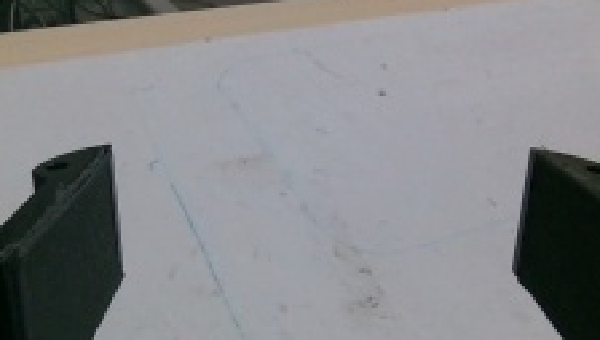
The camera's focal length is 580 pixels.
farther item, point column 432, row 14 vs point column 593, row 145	Point column 432, row 14
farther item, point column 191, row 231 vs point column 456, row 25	Point column 456, row 25
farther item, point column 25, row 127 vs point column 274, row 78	Point column 274, row 78
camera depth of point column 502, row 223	293 millimeters
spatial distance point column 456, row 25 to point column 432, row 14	24 millimeters
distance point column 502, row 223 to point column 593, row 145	105 millimeters
